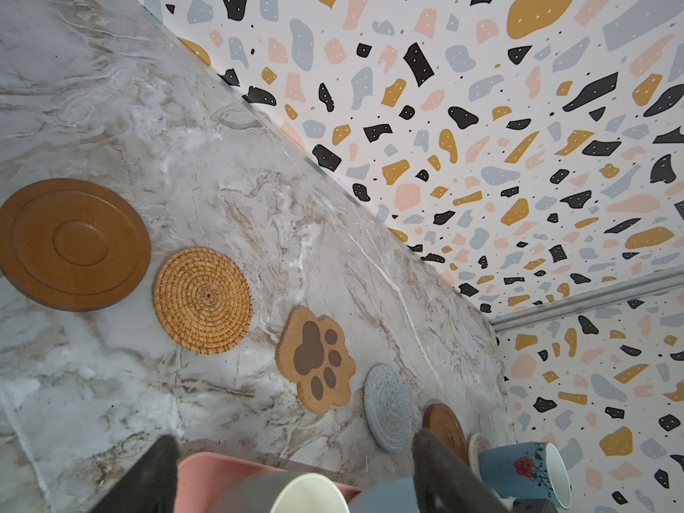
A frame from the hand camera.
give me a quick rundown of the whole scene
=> A marble-patterned surface has a row of mats and coasters laid across it, most of them round. Cups and a pink tray sit along the bottom edge, with a terrazzo-patterned backdrop behind. Dark, blurry gripper fingers show at the bottom of the frame.
Checking: how far is the paw-print mat at [314, 361] from my camera right now? [cm] Reply in plain English.
=> The distance between the camera and the paw-print mat at [314, 361] comes out to 38 cm.
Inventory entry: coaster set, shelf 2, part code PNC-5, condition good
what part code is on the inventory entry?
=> The part code is PNC-5.
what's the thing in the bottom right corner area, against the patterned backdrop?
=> A blue mug with a red flower design
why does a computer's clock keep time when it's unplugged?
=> A small battery on the motherboard keeps the real-time clock running.
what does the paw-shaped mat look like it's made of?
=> Cork, by the look of it
In this image, which is closer: the brown disc at [72, 243] or the grey-blue crochet round at [387, 408]? Reply in plain English.
=> Out of the brown disc at [72, 243] and the grey-blue crochet round at [387, 408], closest to the camera is the brown disc.
Determine whether the cream woven round at [477, 451] is positioned farther from the camera than the rattan round at [202, 299].
=> yes
